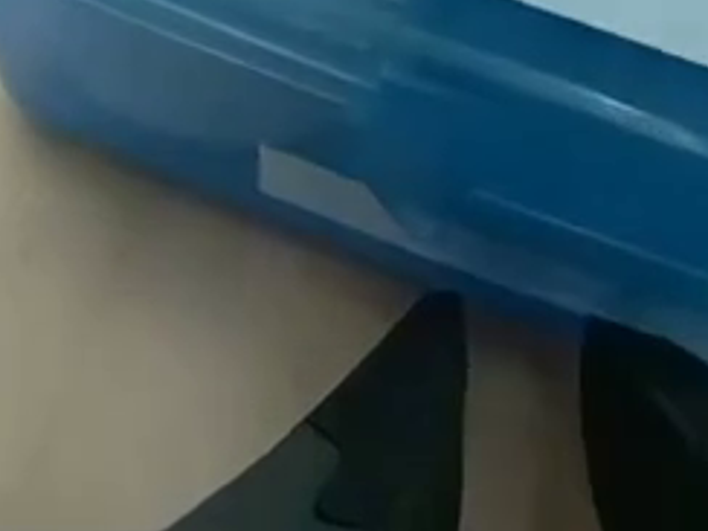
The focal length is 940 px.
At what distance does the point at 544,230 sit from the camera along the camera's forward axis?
0.094 m

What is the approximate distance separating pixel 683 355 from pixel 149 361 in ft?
0.193

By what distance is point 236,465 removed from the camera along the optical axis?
105mm

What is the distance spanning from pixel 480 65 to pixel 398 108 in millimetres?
10

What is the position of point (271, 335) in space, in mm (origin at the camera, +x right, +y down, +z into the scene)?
(-9, 8, 111)

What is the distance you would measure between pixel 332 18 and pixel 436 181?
2.0cm

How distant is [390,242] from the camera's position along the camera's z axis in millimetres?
107

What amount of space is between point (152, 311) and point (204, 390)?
0.038 ft

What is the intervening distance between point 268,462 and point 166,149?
52 mm

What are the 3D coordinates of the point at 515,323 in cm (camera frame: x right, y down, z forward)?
(2.0, 0.7, 11.3)

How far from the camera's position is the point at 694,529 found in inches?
2.74

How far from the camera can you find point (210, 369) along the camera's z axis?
110 mm

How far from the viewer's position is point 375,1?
82 mm

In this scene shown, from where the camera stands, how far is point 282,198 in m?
0.108

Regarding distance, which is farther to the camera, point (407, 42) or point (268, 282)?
point (268, 282)

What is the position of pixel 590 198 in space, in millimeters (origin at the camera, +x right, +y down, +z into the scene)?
(22, -6, 87)

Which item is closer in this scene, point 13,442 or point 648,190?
point 648,190

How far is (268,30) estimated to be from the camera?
0.086m

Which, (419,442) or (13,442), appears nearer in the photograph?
(419,442)

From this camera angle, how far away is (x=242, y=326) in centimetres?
11.2

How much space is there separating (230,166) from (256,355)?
0.86 inches
